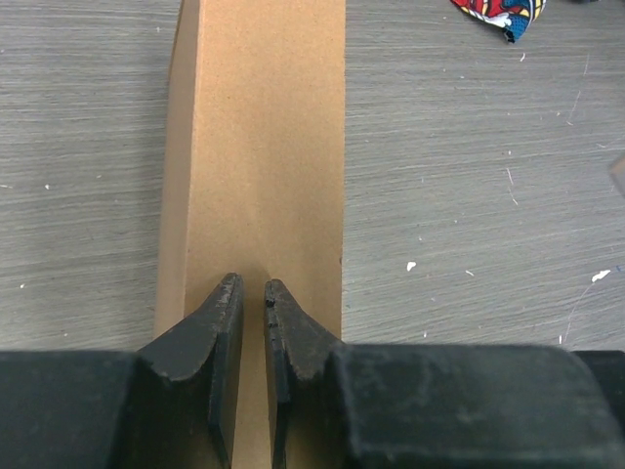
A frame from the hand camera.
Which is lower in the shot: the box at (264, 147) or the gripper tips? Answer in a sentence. The gripper tips are lower in the shot.
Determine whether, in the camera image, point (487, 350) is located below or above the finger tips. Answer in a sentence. Point (487, 350) appears below the finger tips in the camera image.
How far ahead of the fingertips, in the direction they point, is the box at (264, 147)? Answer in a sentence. The box at (264, 147) is 4.5 cm ahead.
